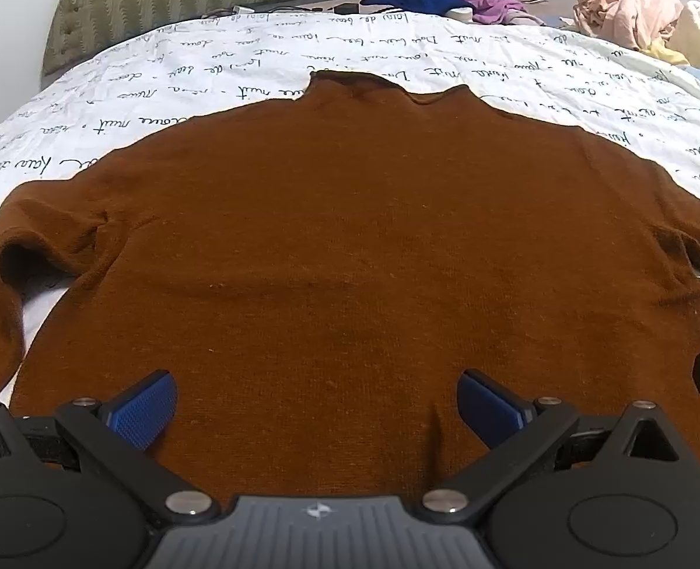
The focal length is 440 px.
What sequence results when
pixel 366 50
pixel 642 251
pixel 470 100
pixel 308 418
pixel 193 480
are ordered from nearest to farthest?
1. pixel 193 480
2. pixel 308 418
3. pixel 642 251
4. pixel 470 100
5. pixel 366 50

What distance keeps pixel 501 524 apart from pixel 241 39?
0.622 meters

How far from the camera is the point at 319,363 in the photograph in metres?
0.183

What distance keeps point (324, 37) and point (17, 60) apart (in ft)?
2.475

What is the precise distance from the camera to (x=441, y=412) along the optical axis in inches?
6.52

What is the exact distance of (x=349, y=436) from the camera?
0.519 ft

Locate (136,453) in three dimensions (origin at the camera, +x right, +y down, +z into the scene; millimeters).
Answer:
(-40, 32, 71)

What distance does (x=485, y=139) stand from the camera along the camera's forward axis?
1.092ft

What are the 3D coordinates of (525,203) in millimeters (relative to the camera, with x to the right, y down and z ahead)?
(116, -51, 266)

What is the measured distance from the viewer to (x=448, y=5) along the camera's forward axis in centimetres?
93.0

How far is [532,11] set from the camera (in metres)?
1.189

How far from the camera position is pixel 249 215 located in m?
0.254

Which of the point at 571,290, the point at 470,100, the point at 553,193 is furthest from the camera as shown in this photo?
the point at 470,100

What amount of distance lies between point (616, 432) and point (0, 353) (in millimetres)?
260

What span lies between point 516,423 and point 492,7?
1166 mm

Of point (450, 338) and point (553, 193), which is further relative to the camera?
point (553, 193)

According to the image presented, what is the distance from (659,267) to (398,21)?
525mm

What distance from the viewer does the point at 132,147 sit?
313 millimetres

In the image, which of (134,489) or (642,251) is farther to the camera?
(642,251)

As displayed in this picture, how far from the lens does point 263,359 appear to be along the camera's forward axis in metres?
0.183

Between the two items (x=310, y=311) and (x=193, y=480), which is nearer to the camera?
(x=193, y=480)

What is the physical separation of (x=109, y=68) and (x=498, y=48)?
0.533 m

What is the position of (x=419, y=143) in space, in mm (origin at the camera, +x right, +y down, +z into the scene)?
(55, -107, 322)
